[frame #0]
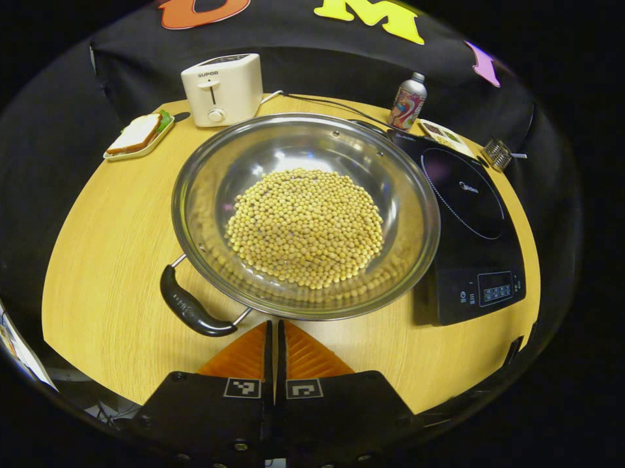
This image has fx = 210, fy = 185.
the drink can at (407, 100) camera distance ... 323 mm.
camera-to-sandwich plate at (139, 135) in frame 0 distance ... 253 mm.
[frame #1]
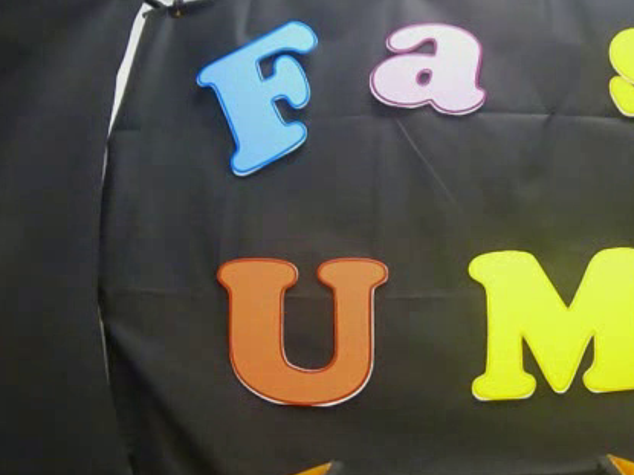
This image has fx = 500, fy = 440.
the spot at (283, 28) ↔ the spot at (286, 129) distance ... 246 mm.
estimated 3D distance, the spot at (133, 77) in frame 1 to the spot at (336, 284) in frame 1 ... 668 mm.
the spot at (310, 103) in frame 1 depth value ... 862 mm.
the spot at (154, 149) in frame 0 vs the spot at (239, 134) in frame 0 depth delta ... 63 mm.
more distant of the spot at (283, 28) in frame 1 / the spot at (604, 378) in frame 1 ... The spot at (283, 28) in frame 1.
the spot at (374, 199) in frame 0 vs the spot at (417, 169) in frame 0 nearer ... The spot at (417, 169) in frame 0.
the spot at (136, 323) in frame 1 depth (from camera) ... 897 mm.
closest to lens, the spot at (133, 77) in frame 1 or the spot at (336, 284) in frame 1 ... The spot at (336, 284) in frame 1.
